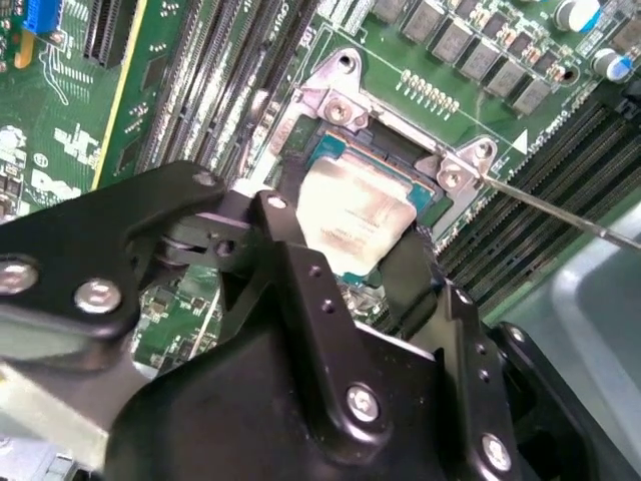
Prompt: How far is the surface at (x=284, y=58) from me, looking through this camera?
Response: 12.2 centimetres.

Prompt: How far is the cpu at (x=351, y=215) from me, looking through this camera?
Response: 14.3 centimetres.

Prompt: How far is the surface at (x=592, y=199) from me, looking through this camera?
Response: 14.4 centimetres.

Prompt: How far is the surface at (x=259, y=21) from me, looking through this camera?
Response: 11.7 centimetres.

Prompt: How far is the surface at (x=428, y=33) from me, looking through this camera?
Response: 11.1 centimetres.

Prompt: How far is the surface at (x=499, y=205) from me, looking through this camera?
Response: 14.5 centimetres.

